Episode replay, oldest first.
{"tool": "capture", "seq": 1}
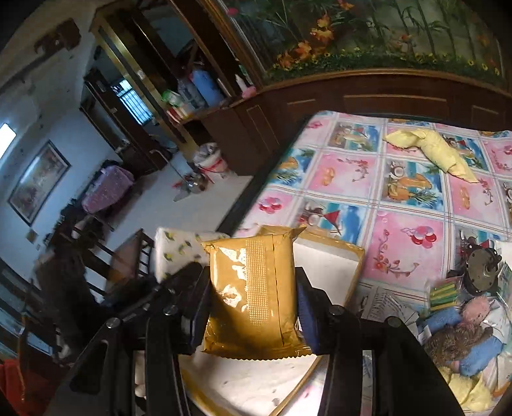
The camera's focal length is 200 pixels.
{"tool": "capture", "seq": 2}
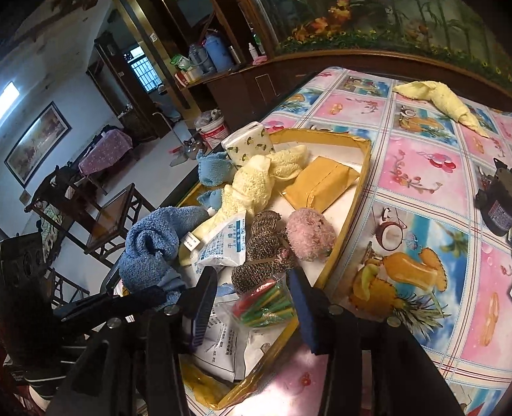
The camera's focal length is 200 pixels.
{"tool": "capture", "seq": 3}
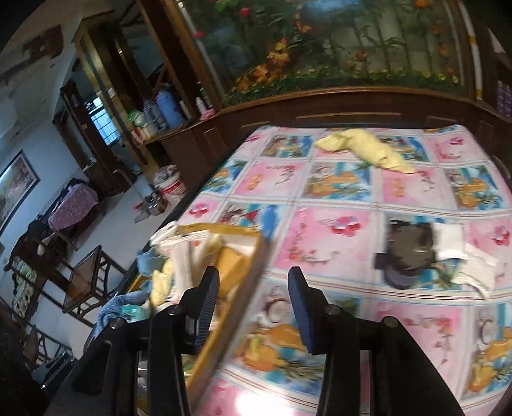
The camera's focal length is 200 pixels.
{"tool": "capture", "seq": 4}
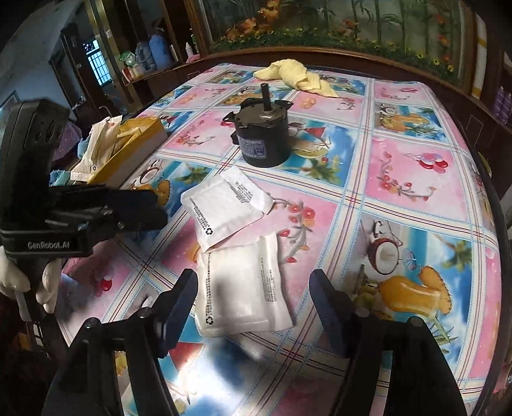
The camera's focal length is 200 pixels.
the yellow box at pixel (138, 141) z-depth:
0.260m
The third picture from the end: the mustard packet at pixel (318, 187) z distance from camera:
0.197m
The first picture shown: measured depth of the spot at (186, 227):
1.857m
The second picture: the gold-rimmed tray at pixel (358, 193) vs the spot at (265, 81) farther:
the spot at (265, 81)
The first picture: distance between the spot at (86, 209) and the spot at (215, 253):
3.639m
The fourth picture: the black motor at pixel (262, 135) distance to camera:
0.187m
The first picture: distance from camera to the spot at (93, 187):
2.757m
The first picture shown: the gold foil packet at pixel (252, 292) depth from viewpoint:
0.094m
